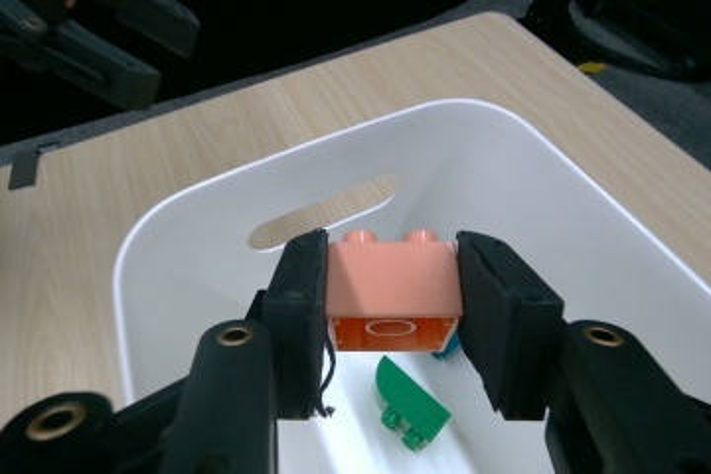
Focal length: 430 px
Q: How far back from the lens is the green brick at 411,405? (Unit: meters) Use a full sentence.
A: Seen from the camera, the green brick at 411,405 lies at a depth of 0.228 meters.
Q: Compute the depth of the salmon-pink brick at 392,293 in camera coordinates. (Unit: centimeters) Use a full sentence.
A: The estimated depth of the salmon-pink brick at 392,293 from the camera is 9.6 centimeters.
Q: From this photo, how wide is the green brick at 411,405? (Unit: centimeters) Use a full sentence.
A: The breadth of the green brick at 411,405 is about 4.3 centimeters.
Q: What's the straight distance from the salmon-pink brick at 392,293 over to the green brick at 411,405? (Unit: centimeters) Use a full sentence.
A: The direct distance between the salmon-pink brick at 392,293 and the green brick at 411,405 works out to 15.4 centimeters.
